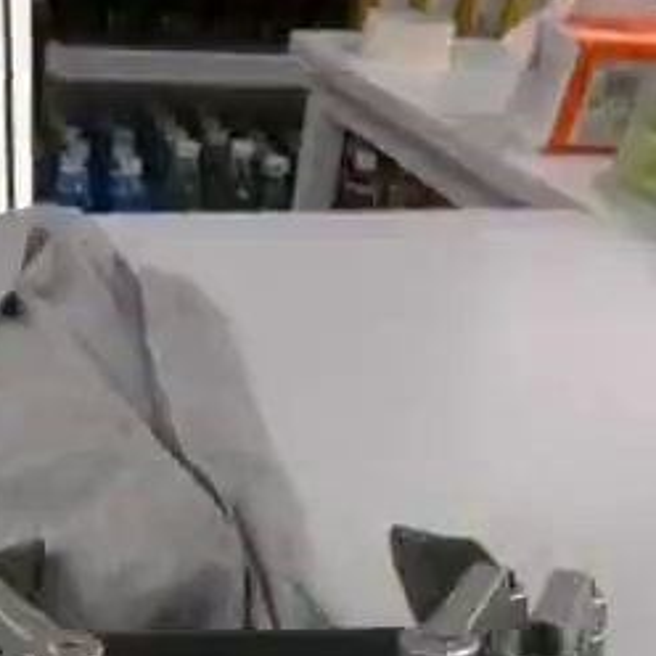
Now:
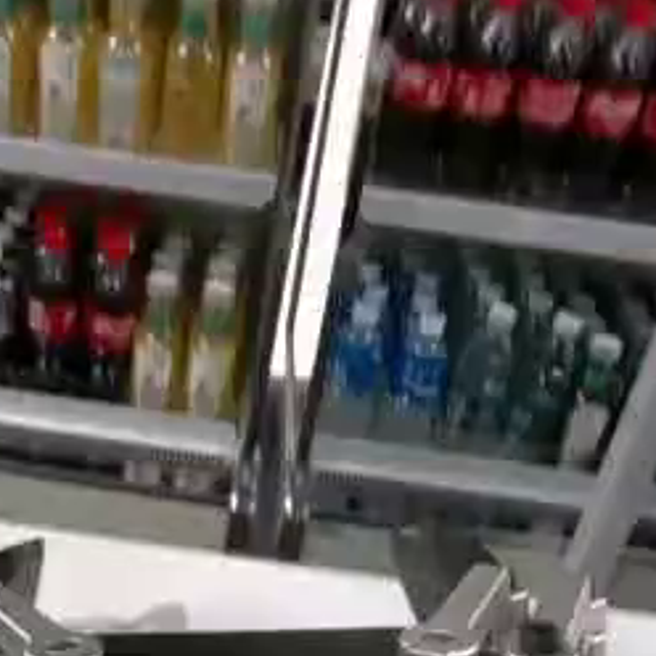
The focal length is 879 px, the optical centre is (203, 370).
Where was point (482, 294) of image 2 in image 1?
[170, 137]
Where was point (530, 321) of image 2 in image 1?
[211, 151]
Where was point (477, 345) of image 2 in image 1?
[173, 179]
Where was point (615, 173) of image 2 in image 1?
[255, 12]
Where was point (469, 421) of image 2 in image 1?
hidden
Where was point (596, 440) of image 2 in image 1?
hidden
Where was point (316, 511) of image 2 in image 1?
hidden
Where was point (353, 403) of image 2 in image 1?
hidden
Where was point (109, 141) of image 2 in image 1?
out of view
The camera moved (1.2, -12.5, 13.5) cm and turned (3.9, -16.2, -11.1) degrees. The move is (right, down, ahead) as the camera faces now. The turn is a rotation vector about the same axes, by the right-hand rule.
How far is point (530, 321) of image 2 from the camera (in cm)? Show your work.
Same point in image 1: (211, 151)
Lens distortion: small
With the camera's turn undone = (211, 151) rotated by (-3.9, 16.2, 11.1) degrees = (502, 235)
Parallax in y = 235 - 321 = -86 px
Pixels from centre = 235 - 370 = -135 px
Depth = (focal length × move down - pixels from centre × move ahead) / parallax = (879 × (-12.5) - (-135) × 13.5) / (-86) = (-10987.5 - (-1822.5)) / (-86) = -9165 / (-86) = 106.6 cm
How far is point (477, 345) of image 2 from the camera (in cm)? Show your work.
Same point in image 1: (173, 179)
Lens distortion: small
With the camera's turn undone = (173, 179) rotated by (-3.9, 16.2, 11.1) degrees = (457, 257)
Parallax in y = 257 - 345 = -88 px
Pixels from centre = 257 - 370 = -113 px
Depth = (focal length × move down - pixels from centre × move ahead) / parallax = (879 × (-12.5) - (-113) × 13.5) / (-88) = (-10987.5 - (-1525.5)) / (-88) = -9462 / (-88) = 107.5 cm
